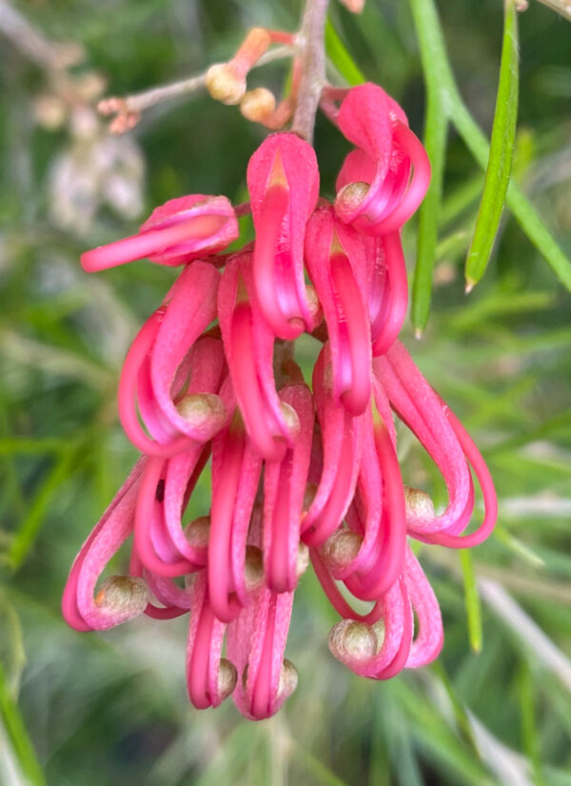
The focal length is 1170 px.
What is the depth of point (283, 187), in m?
0.083
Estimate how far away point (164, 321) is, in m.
0.083
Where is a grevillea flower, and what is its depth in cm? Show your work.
Pixel: (282, 423)
Edges: (253, 718), (263, 43)
Size in pixels = √((263 - 253)² + (718 - 43)²) = 675 px
Actual size ≈ 4.8 cm
Distance = focal length · actual size / size in pixels = 1170 · 4.8 / 675 = 8.3 cm
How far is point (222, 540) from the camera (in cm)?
8.0
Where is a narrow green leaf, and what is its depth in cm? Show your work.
Pixel: (428, 212)
Edges: (419, 334), (438, 96)
Size in pixels = √((438 - 419)² + (334 - 96)²) = 239 px
Actual size ≈ 2.0 cm
Distance = focal length · actual size / size in pixels = 1170 · 2.0 / 239 = 9.8 cm
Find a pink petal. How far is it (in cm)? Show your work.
Pixel: (286, 497)
Edges: (275, 590), (300, 384)
Size in pixels = √((300 - 275)² + (590 - 384)²) = 208 px
Actual size ≈ 1.4 cm
Distance = focal length · actual size / size in pixels = 1170 · 1.4 / 208 = 7.9 cm
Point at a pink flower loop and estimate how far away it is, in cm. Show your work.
Pixel: (342, 304)
Edges: (326, 206), (359, 414)
Size in pixels = √((359 - 326)² + (414 - 206)²) = 211 px
Actual size ≈ 1.4 cm
Distance = focal length · actual size / size in pixels = 1170 · 1.4 / 211 = 7.8 cm
